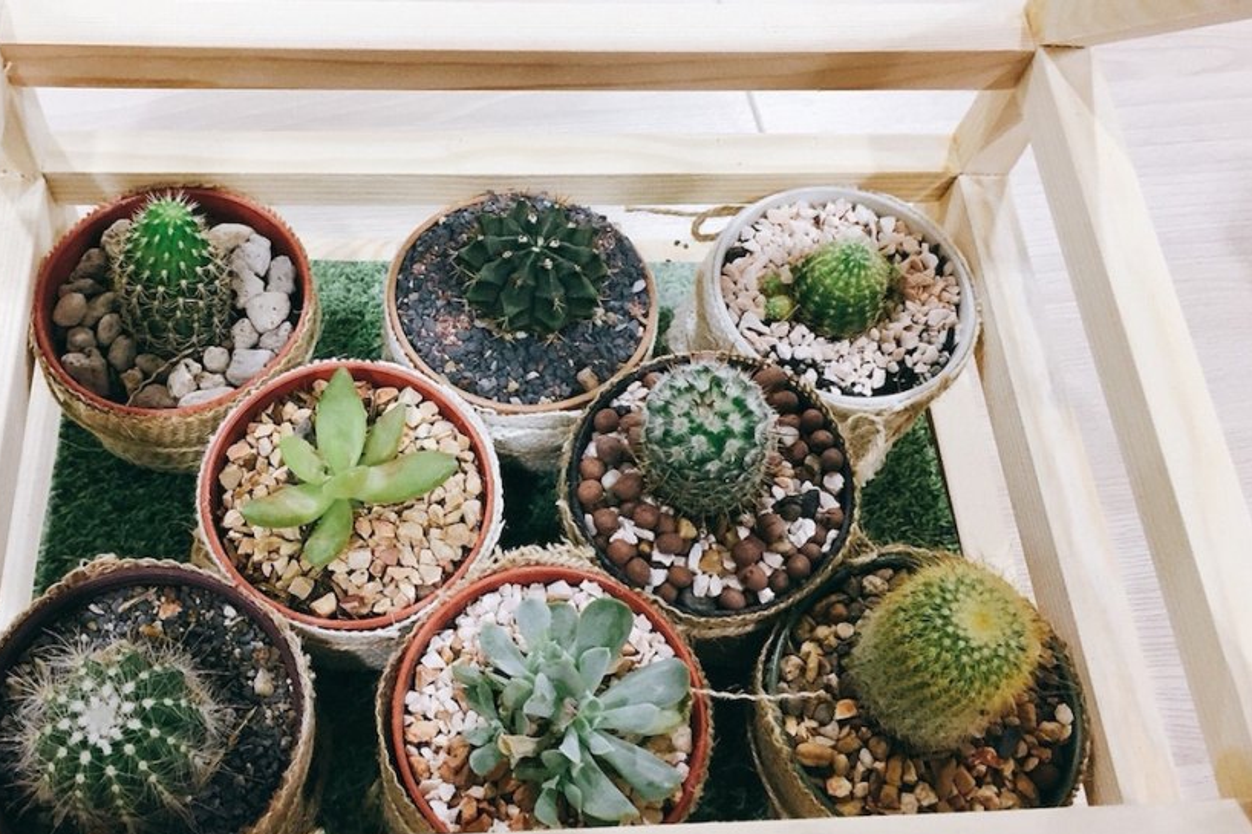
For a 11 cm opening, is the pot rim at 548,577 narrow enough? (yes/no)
yes

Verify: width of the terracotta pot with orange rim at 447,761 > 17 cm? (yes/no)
no

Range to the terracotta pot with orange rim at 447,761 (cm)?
34.2 cm.

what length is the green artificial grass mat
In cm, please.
Roughly 24.0 cm at its longest.

